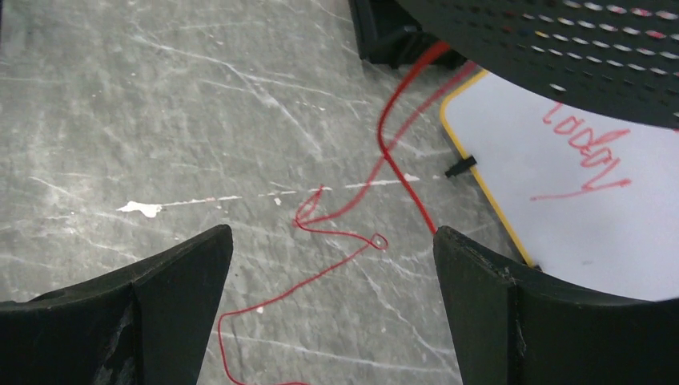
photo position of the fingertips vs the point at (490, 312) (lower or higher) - higher
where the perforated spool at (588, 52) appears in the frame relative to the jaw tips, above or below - above
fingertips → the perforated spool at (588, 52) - 11 centimeters
